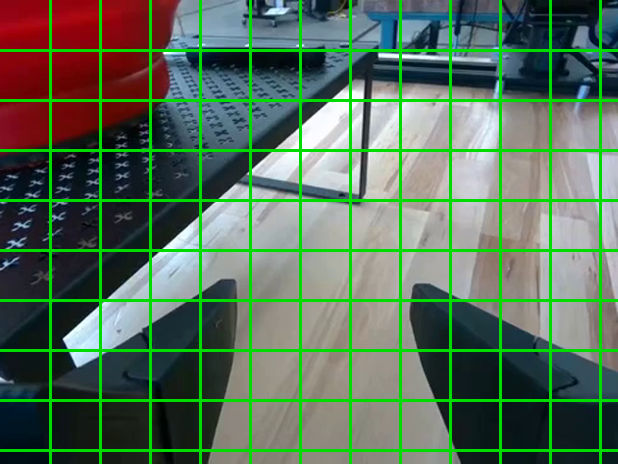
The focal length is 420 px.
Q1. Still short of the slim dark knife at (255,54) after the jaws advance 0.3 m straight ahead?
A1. No

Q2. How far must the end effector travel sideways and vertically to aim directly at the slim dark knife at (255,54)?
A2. Left 0.035 m and up 0.075 m

